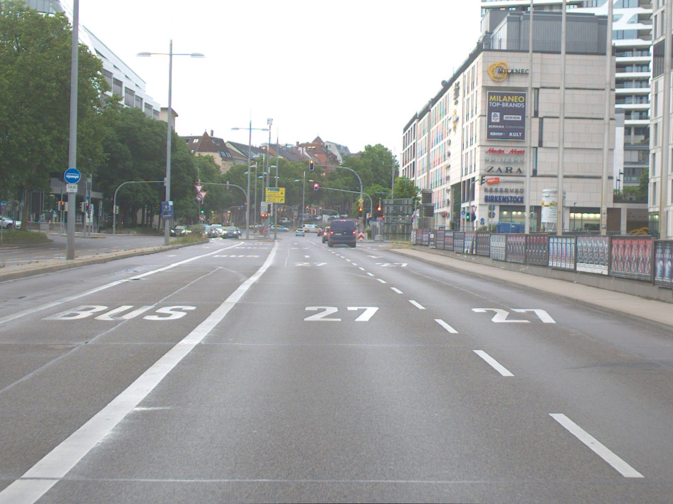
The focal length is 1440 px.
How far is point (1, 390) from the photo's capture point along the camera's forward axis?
1328cm

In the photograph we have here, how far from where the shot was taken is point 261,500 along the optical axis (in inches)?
314

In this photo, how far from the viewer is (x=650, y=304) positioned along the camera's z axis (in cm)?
2554

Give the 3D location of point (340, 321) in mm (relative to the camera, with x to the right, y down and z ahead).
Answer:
(53, 1073, 22326)

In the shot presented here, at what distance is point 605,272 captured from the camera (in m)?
34.3

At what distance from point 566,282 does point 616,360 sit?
18.5 metres

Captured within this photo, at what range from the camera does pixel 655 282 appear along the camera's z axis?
2930 cm

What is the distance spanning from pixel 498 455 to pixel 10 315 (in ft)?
48.9

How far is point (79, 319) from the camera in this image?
22493 millimetres

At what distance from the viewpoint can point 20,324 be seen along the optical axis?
21.2 m

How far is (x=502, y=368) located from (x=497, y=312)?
31.6 feet

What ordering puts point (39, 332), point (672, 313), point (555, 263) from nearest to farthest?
1. point (39, 332)
2. point (672, 313)
3. point (555, 263)

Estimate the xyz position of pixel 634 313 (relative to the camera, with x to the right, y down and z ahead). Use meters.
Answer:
(4.99, 1.03, 24.06)

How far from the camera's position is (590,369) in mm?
15450

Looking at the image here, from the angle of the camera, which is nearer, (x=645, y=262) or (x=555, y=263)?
(x=645, y=262)

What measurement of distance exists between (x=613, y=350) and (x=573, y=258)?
20616 millimetres

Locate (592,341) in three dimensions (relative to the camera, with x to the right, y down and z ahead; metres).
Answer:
(3.42, 1.18, 19.19)

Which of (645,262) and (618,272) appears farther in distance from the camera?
(618,272)

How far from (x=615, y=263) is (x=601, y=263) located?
1.55 metres

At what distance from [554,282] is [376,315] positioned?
12260mm

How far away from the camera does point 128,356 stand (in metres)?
16.5

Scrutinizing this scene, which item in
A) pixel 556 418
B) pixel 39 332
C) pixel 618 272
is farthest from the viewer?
pixel 618 272

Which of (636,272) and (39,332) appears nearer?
(39,332)
